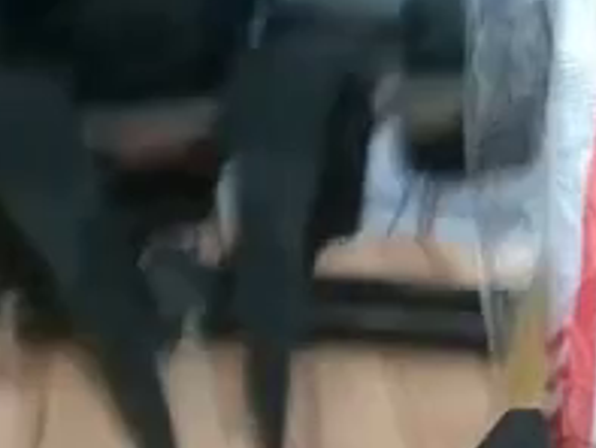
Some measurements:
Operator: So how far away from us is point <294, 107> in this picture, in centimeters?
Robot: About 20 cm from the camera.
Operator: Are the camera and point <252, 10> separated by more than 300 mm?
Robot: No
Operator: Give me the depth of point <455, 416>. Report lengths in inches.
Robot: Its depth is about 25 in.
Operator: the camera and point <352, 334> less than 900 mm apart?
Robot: Yes
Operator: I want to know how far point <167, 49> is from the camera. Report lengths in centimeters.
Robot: Roughly 21 cm.
